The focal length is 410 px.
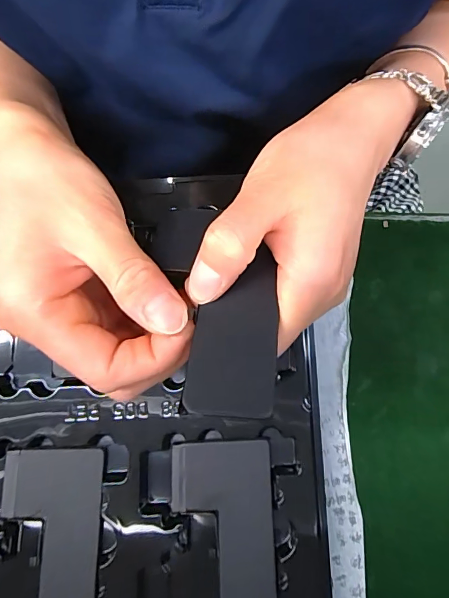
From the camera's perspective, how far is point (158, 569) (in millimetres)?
258

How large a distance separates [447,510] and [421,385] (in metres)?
0.080

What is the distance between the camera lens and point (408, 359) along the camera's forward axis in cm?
29.4

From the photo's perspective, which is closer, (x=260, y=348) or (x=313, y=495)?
(x=260, y=348)

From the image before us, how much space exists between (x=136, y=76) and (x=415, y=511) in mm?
323

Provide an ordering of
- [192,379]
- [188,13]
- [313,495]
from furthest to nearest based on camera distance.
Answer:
[313,495] → [188,13] → [192,379]

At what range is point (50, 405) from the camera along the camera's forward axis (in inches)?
10.57

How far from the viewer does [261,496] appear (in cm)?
25.7

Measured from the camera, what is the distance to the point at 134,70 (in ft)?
0.703

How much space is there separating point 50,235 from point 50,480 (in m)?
0.170

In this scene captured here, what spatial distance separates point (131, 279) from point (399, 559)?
260mm

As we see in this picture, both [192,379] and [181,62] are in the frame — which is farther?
[181,62]

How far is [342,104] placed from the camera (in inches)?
7.17

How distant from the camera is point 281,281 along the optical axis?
0.166 meters

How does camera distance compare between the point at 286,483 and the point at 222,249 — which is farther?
the point at 286,483

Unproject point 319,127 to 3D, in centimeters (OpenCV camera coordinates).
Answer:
(4.2, -7.6, 17.2)

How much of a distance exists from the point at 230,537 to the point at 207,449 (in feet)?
0.162

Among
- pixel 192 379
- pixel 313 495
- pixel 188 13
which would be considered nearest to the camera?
pixel 192 379

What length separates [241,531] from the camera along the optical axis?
25.6cm

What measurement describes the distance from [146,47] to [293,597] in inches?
12.06

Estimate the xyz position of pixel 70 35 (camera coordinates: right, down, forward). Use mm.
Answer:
(-82, -142, 214)

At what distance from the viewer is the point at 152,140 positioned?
28.5 centimetres

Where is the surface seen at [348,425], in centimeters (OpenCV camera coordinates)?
(8.7, 8.6, 29.2)
